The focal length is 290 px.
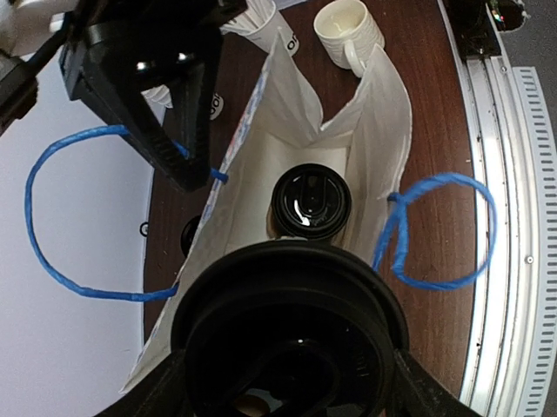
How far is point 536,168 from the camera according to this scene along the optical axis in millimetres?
285

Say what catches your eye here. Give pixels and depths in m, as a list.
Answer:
- black dome lid [291, 322]: 0.082 m

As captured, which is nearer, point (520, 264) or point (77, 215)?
point (520, 264)

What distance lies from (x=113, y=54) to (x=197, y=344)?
11.0 cm

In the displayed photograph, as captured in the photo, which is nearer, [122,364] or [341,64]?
[341,64]

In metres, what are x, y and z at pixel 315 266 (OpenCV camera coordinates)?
(0.009, 0.015, 0.090)

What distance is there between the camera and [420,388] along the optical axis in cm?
6.6

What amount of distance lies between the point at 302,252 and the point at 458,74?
433 millimetres

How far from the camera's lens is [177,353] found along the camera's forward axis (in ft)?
0.28

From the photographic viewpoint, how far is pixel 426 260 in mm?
356

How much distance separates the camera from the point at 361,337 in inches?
3.12

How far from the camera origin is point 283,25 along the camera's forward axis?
0.46 metres

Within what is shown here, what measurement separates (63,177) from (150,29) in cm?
62.3

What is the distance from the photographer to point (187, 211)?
2.005ft

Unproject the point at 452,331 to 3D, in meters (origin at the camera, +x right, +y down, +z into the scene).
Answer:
(0.216, 0.149, 0.321)

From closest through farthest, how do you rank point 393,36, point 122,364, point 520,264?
point 520,264 < point 393,36 < point 122,364

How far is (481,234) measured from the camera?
320mm
